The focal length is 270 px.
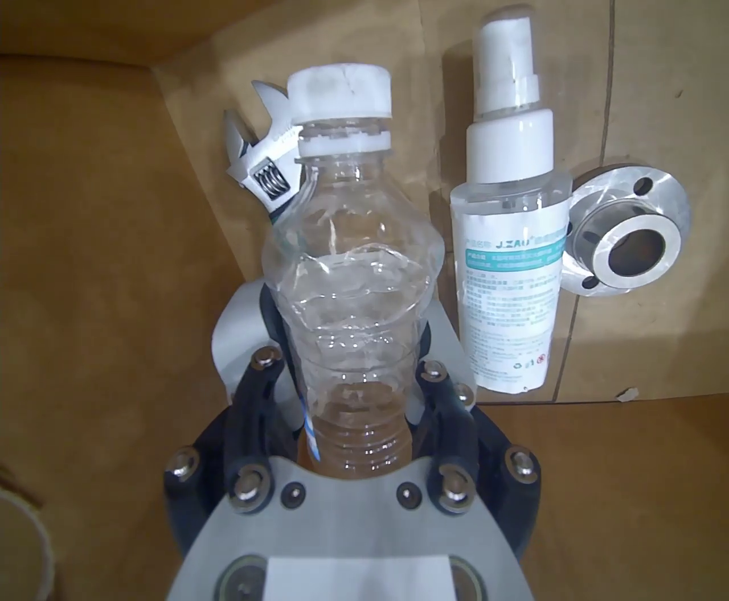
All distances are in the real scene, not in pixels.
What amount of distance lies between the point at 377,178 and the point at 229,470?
92 millimetres

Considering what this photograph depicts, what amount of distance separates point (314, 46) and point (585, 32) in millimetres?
95

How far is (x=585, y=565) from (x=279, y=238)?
176mm

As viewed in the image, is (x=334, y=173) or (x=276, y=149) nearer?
(x=334, y=173)

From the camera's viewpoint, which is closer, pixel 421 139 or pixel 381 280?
pixel 381 280

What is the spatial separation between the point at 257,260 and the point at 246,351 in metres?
0.079

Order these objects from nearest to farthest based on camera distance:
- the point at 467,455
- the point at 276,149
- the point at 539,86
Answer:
1. the point at 467,455
2. the point at 539,86
3. the point at 276,149

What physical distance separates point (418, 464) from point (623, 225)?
0.109 metres

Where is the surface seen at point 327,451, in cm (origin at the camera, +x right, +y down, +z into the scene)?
(-1.2, 6.4, 11.5)

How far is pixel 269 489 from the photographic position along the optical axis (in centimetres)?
5.7

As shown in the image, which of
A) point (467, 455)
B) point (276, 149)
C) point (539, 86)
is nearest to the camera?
point (467, 455)

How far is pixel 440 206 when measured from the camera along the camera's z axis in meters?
0.122

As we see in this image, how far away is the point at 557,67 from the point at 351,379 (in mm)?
131

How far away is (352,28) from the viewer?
3.65 inches

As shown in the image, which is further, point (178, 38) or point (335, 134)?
point (178, 38)

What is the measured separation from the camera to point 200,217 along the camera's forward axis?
0.468ft

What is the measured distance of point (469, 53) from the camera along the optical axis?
89mm

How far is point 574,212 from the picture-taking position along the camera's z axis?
106 mm

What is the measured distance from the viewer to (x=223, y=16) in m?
0.094

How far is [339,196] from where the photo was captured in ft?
0.276

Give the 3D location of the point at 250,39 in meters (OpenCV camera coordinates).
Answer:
(-0.042, -0.106, 0.102)

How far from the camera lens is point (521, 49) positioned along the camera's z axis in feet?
0.257

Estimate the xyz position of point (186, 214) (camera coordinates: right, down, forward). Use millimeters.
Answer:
(-85, -45, 135)
